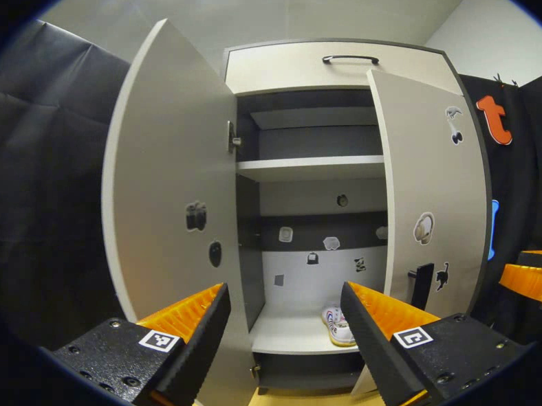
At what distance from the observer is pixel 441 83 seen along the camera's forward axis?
302 mm

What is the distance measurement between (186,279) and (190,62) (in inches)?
11.40

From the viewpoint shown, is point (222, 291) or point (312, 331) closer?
point (222, 291)

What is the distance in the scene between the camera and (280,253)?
638 mm

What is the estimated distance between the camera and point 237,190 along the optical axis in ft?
1.424

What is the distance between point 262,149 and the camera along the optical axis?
62.2cm

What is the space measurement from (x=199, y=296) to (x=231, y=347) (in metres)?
0.274

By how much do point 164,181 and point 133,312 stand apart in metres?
0.136

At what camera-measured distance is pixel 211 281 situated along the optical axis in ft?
0.891

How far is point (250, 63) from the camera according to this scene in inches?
14.40

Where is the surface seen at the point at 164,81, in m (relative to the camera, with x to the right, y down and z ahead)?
(-0.108, -0.133, 0.167)

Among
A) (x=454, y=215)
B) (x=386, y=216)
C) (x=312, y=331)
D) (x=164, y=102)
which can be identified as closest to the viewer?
(x=164, y=102)

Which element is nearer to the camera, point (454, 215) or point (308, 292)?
point (454, 215)

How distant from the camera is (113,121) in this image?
128 mm

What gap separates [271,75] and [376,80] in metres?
0.198

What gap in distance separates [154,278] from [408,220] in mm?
325

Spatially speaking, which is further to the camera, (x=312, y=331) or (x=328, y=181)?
(x=328, y=181)

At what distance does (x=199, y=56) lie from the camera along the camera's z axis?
22.5 cm

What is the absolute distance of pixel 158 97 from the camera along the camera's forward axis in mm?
165

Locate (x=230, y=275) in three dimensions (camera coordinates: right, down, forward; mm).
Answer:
(-67, 135, 337)

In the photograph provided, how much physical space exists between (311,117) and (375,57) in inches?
9.43

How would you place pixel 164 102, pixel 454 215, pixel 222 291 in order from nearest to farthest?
pixel 222 291 < pixel 164 102 < pixel 454 215

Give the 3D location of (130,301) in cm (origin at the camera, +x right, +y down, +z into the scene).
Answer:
(-10.8, 8.8, 12.8)
